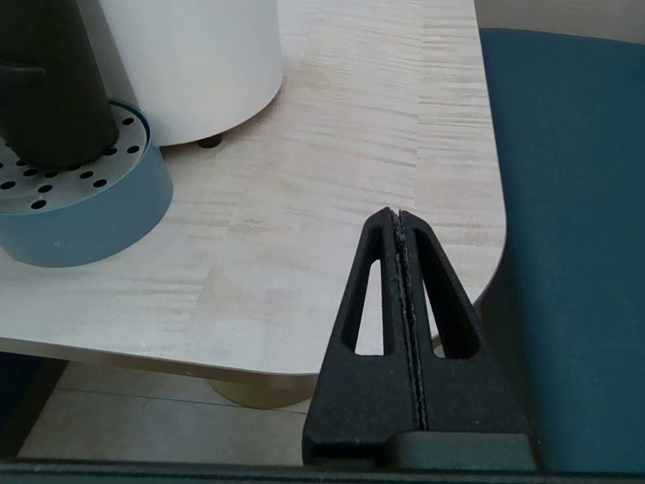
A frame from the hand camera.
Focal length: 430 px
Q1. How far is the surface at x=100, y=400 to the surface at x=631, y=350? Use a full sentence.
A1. The direct distance between the surface at x=100, y=400 and the surface at x=631, y=350 works out to 116.1cm.

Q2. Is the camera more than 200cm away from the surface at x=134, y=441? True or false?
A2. false

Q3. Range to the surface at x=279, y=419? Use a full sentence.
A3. The camera sees the surface at x=279, y=419 at a depth of 104.6cm.

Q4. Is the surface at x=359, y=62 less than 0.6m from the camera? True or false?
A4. true

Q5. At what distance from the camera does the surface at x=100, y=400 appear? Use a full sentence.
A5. The surface at x=100, y=400 lies at roughly 111.9cm from the camera.

